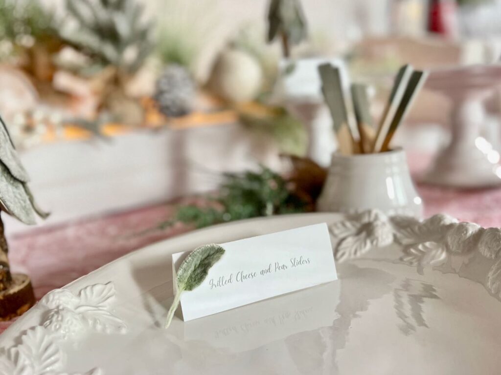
Q: Find the distance between the white pumpkin at (236, 76) and the camera. Use inches. Digits only.
A: 35.0
Q: Determine the distance from the white ceramic jar at (371, 184) to the white pumpkin at (236, 76). Use inches. Digits only.
A: 13.1
